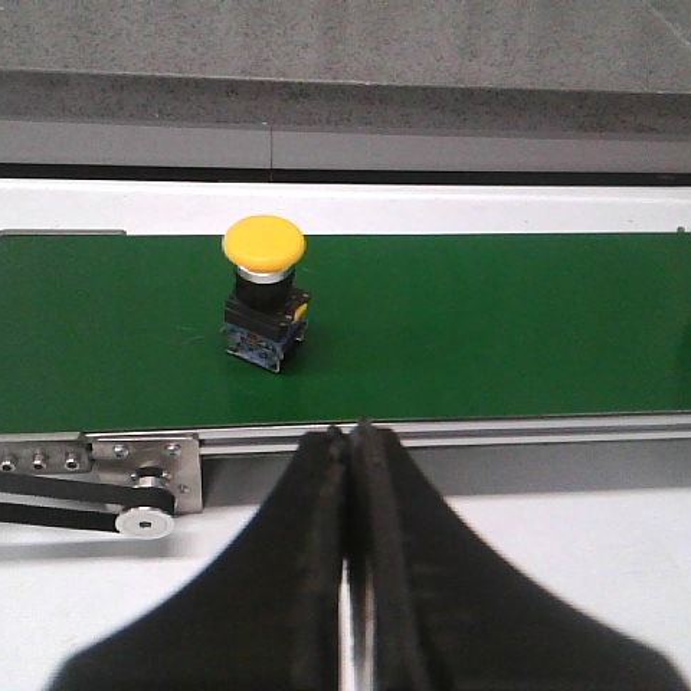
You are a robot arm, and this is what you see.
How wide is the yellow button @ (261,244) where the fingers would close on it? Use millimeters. 37 mm
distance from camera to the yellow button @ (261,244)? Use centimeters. 32.8 cm
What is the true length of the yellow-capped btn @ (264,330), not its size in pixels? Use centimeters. 7.9 cm
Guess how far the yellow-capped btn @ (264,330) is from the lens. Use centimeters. 34.6 cm
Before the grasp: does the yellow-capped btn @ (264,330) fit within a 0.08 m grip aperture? yes
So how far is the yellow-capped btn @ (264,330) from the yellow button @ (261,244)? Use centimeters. 4.5 cm
